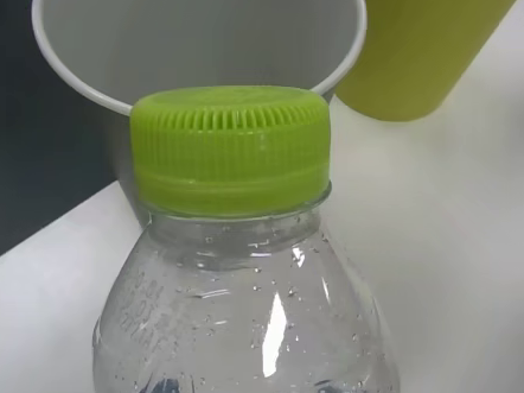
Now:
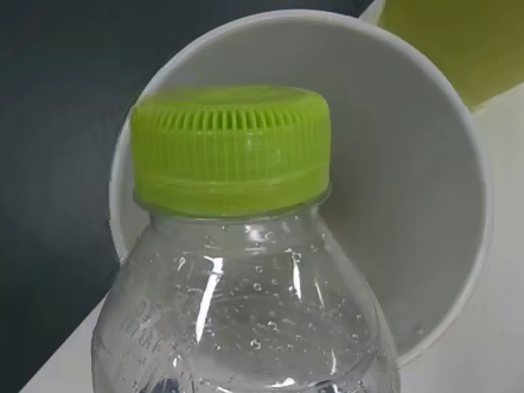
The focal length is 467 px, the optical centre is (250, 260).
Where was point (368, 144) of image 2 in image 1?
[288, 60]
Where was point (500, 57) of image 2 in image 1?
[407, 24]
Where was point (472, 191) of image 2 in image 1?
[352, 22]
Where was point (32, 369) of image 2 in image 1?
out of view
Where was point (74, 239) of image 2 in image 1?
[31, 186]
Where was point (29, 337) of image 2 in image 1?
out of view
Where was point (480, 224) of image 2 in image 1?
[356, 34]
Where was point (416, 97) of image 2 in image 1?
out of view
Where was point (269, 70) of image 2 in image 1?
out of view
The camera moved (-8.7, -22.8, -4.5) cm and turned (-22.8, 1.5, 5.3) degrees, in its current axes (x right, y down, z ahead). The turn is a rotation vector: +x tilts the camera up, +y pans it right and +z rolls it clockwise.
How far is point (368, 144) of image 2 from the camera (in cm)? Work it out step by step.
Same point in image 1: (288, 60)
Lens distortion: small
With the camera's turn undone = (288, 60) rotated by (22.8, -1.5, -5.3) degrees = (251, -226)
Shift in y = -226 − 144 = -370 px
Pixels from centre = -226 − 260 = -486 px
Depth = (focal length × move down − pixels from centre × move ahead) ÷ shift = (467 × (-22.8) − (-486) × (-4.5)) ÷ (-370) = (-10647.6 − 2187) ÷ (-370) = -12834.6 ÷ (-370) = 34.7 cm
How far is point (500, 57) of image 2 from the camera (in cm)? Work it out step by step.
Same point in image 1: (407, 24)
Lens distortion: small
With the camera's turn undone = (407, 24) rotated by (22.8, -1.5, -5.3) degrees = (409, -306)
Shift in y = -306 − 57 = -363 px
Pixels from centre = -306 − 260 = -566 px
Depth = (focal length × move down − pixels from centre × move ahead) ÷ shift = (467 × (-22.8) − (-566) × (-4.5)) ÷ (-363) = (-10647.6 − 2547) ÷ (-363) = -13194.6 ÷ (-363) = 36.3 cm
